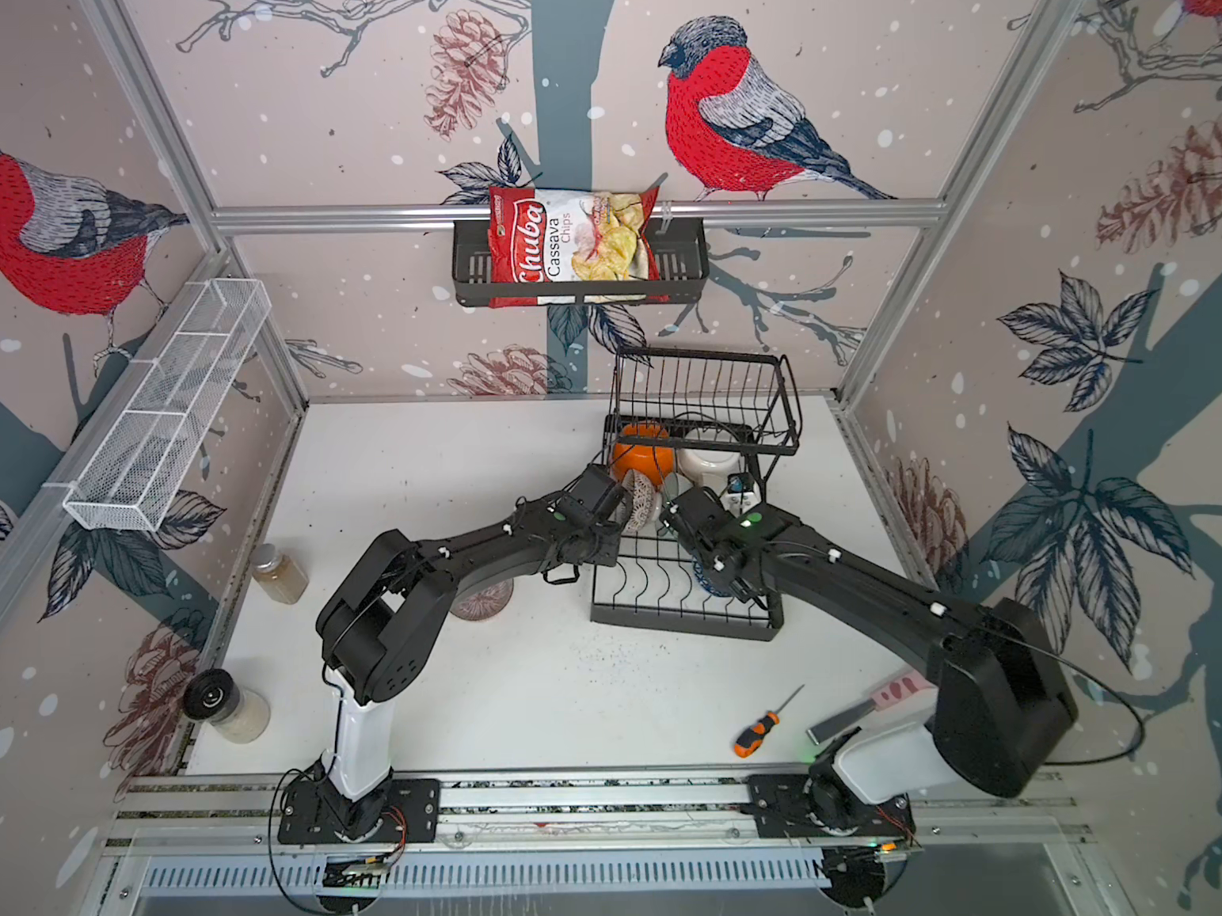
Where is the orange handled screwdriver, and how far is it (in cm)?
(751, 740), 79.0 cm
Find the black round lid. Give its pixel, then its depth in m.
(211, 684), 0.742 m
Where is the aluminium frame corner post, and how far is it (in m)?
(101, 9), 0.714 m
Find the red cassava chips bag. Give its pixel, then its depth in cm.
(534, 233), 88.2 cm
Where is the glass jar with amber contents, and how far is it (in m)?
(276, 573), 0.882 m
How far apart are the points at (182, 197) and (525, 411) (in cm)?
70.8
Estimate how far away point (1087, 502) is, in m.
0.714
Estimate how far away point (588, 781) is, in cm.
77.9
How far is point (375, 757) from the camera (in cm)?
61.7
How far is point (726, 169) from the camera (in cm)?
92.6
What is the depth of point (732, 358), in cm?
94.4
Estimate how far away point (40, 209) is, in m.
0.656
